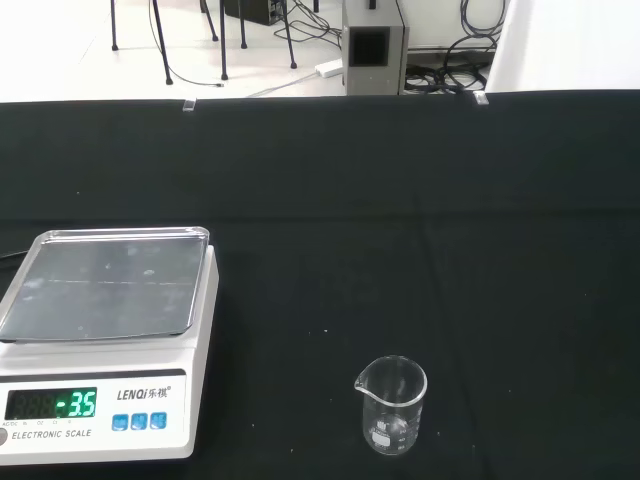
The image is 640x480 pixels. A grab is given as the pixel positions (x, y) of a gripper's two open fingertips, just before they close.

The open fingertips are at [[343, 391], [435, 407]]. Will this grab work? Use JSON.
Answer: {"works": true}

